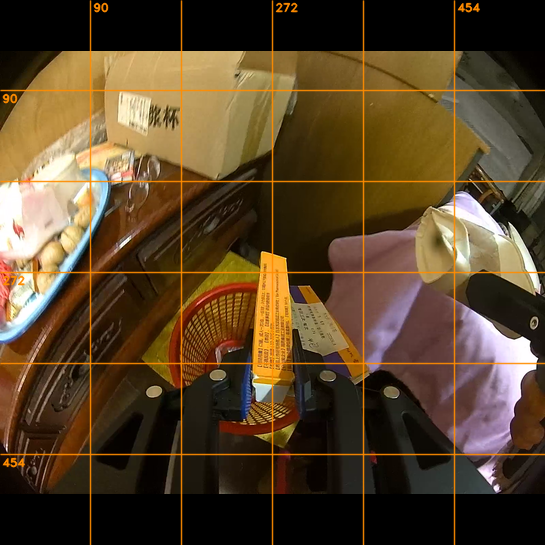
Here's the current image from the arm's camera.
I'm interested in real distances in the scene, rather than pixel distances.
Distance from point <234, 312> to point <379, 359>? approximately 24.7 centimetres
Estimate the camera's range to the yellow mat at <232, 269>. approximately 53.4 centimetres
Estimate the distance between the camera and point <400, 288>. approximately 20.7 centimetres
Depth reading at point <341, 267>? approximately 32.7 centimetres
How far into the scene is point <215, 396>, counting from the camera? approximately 7.0 centimetres
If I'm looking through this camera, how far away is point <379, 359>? approximately 23.3 centimetres
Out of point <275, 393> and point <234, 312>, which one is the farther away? point <234, 312>
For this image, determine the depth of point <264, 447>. approximately 42.1 centimetres
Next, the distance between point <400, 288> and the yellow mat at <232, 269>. approximately 41.5 centimetres
